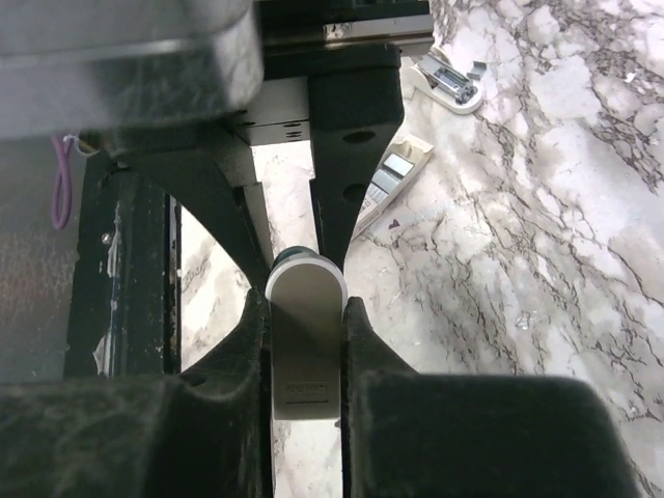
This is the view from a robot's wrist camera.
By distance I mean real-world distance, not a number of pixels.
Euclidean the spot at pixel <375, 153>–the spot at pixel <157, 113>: 0.071 m
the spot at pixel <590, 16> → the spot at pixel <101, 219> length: 0.511 m
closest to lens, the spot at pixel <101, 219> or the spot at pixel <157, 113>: the spot at pixel <157, 113>
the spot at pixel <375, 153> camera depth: 0.107 m
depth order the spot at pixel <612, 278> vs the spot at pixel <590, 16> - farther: the spot at pixel <590, 16>
